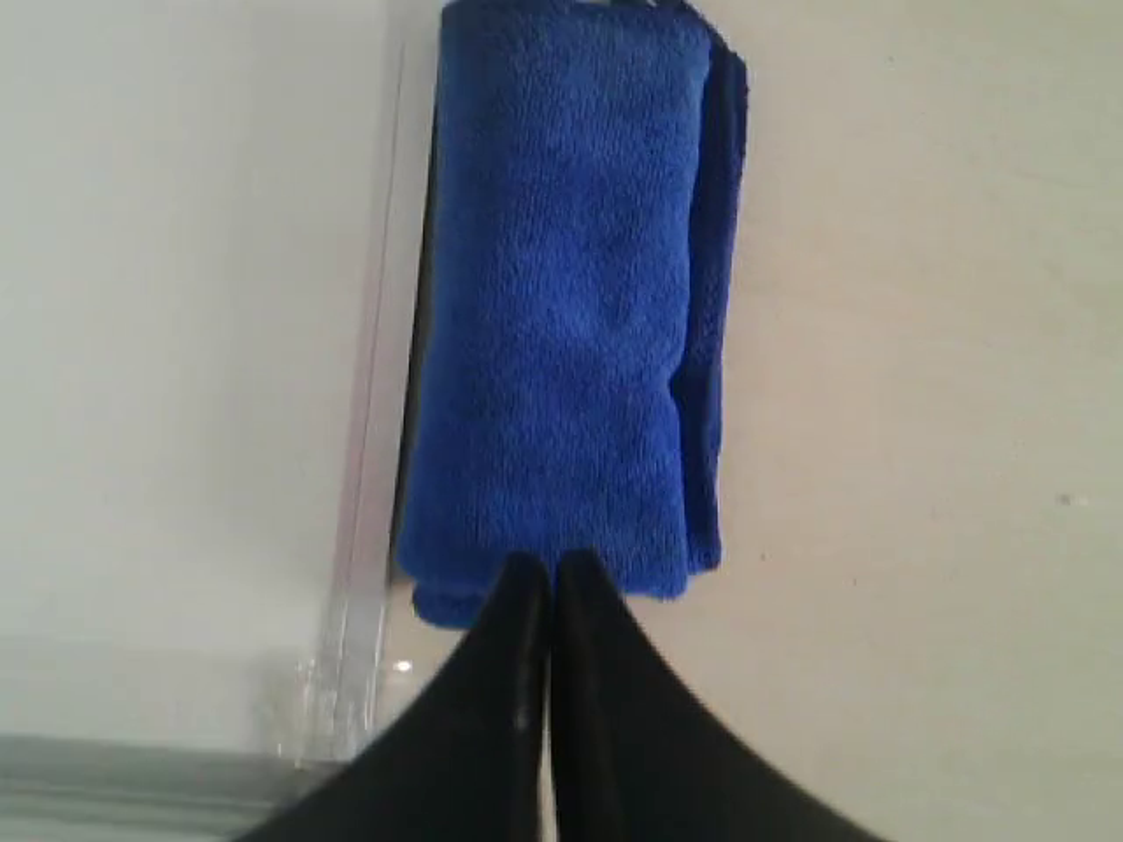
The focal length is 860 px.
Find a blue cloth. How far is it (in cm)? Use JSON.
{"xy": [590, 121], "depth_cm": 19.4}
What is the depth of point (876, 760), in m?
0.248
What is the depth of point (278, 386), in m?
0.231
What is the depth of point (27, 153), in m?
0.224
